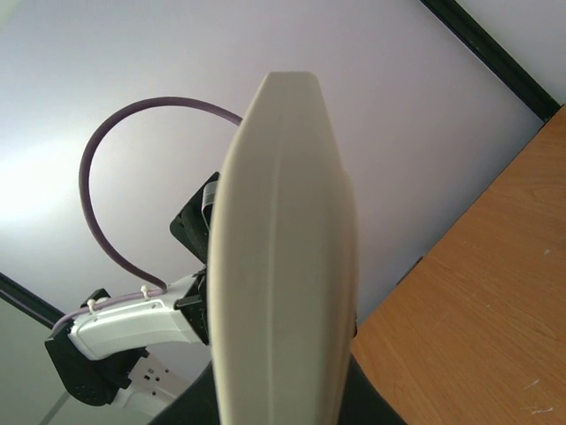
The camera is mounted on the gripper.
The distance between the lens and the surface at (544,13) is 21.4 inches.
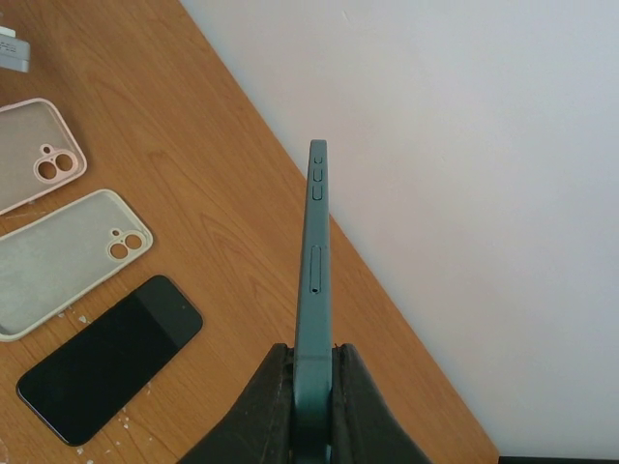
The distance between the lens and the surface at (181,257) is 16.1 inches.
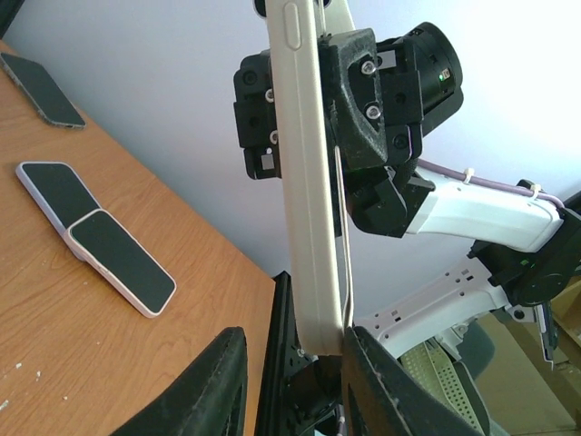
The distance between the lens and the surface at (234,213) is 30.0 inches.
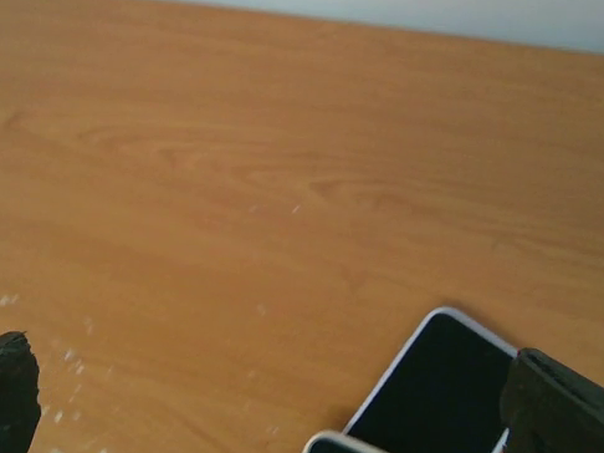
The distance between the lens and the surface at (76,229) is 16.1 inches.
